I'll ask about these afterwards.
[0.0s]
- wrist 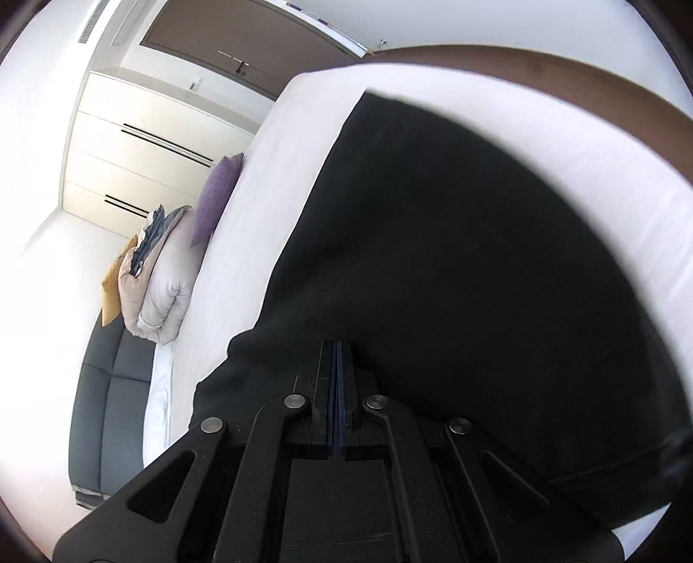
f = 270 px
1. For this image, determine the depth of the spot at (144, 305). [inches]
36.8
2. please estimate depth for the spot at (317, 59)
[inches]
67.2
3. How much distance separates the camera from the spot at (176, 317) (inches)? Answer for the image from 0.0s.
37.7
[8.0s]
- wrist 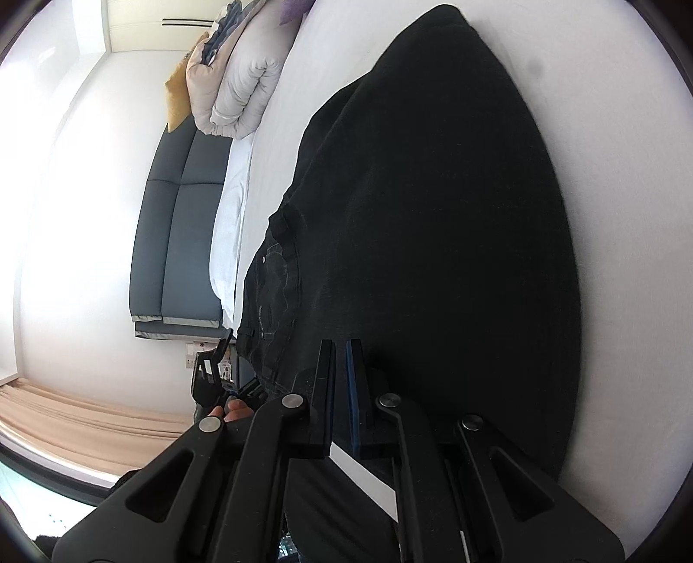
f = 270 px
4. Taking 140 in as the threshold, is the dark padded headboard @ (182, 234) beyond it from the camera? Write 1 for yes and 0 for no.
0
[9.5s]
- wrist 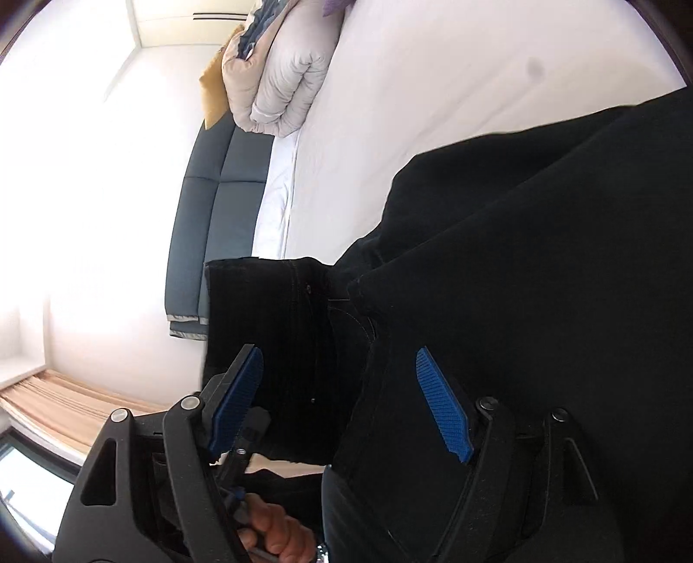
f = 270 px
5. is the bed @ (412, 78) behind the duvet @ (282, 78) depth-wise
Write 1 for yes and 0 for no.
0
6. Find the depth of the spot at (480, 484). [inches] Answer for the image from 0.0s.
1.8
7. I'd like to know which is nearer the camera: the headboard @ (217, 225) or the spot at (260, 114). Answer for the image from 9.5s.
spot at (260, 114)
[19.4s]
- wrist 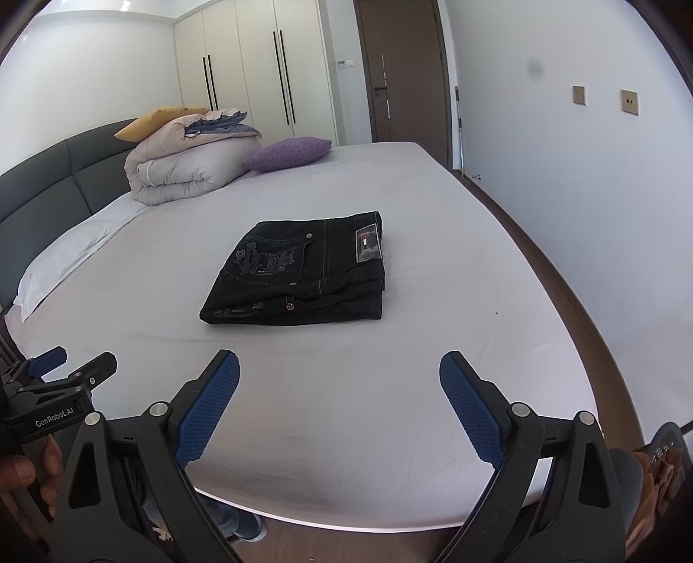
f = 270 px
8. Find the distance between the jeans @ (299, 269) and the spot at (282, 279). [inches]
1.3
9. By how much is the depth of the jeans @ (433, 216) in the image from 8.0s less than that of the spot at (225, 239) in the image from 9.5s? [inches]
60.1
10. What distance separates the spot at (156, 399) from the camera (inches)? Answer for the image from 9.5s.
64.7
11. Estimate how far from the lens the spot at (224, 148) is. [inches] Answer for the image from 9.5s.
60.0
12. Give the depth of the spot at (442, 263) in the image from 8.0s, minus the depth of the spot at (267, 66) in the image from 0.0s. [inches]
-62.1
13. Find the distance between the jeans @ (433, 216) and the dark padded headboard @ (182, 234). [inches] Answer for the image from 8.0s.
73.5
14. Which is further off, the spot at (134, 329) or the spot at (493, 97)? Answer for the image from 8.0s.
spot at (134, 329)
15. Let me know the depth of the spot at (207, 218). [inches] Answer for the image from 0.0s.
34.2
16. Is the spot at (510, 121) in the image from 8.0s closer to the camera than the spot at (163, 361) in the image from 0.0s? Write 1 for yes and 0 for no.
1
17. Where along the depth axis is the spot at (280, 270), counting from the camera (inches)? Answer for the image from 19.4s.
16.2
